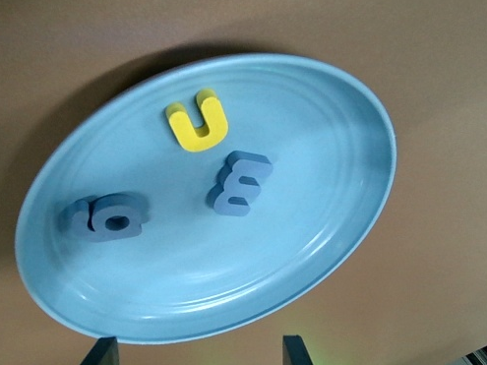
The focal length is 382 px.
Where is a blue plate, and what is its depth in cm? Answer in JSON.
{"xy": [313, 229], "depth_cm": 24.4}
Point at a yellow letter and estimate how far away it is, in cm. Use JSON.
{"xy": [197, 142], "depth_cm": 16.7}
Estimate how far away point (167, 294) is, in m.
0.24
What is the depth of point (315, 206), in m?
0.23
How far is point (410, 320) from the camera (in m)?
0.47
